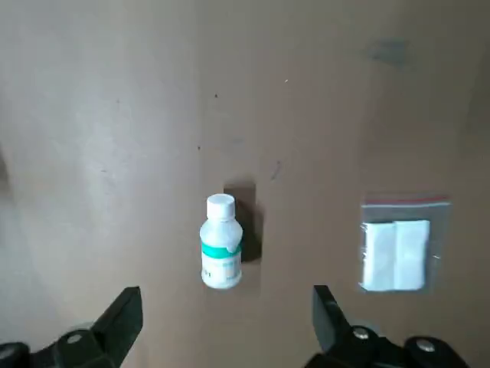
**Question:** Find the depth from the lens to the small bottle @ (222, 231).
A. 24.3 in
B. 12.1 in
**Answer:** B. 12.1 in

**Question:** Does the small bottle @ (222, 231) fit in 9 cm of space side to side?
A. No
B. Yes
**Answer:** B. Yes

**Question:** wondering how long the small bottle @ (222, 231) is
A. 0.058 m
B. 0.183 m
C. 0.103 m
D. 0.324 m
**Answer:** C. 0.103 m

